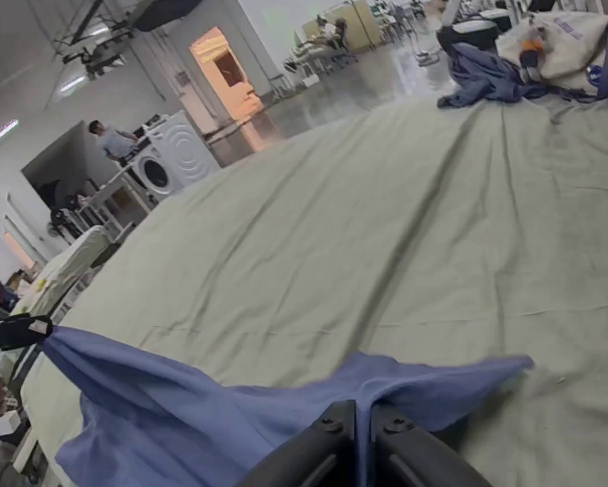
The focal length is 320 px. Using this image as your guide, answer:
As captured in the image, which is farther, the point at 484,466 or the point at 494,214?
the point at 494,214

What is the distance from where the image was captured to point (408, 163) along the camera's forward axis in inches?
21.42

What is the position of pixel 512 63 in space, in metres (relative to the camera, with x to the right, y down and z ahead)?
(0.452, -0.430, 0.566)

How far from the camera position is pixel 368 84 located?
3858 mm

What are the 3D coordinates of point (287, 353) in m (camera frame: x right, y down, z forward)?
(-0.021, 0.123, 0.353)

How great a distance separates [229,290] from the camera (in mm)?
527

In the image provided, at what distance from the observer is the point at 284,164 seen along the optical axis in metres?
0.91

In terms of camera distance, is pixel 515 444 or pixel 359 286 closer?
pixel 515 444

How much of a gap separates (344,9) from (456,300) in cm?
753.8

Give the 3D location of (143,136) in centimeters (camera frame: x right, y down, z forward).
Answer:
(-163.8, -107.8, 297.4)

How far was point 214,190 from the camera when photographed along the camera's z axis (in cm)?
113.0

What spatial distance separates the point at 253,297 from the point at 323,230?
151 mm

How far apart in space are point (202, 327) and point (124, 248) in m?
1.09

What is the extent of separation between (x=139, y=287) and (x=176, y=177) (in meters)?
2.57

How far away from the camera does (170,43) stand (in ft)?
22.45

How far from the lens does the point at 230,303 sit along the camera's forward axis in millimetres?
495

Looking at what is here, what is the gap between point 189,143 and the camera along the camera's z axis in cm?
323.8

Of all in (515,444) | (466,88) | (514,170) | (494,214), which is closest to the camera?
(515,444)

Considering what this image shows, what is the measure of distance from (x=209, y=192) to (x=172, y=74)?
25.089 feet

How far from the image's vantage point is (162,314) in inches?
23.75

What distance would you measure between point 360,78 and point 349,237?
4.78 meters

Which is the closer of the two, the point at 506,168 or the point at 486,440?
the point at 486,440

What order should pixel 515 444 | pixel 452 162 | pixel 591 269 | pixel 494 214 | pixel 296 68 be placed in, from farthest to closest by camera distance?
1. pixel 296 68
2. pixel 452 162
3. pixel 494 214
4. pixel 591 269
5. pixel 515 444
